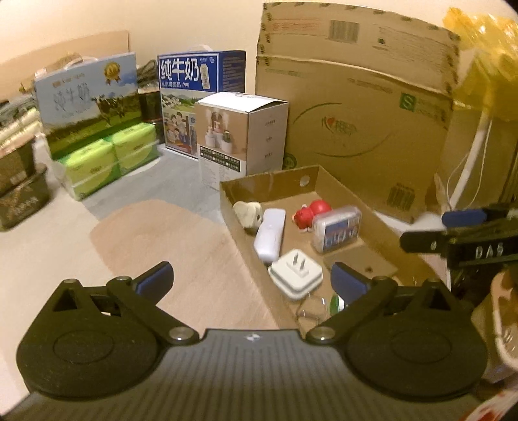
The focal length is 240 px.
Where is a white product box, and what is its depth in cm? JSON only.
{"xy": [246, 136], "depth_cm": 38.4}
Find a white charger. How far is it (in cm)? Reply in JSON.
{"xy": [296, 277], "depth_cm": 29.5}
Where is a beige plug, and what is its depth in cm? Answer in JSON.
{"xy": [246, 212], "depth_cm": 38.1}
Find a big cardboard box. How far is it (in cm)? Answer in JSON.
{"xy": [356, 130], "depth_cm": 39.9}
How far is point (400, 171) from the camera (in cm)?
38.8
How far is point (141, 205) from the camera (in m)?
0.447
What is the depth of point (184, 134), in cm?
58.8
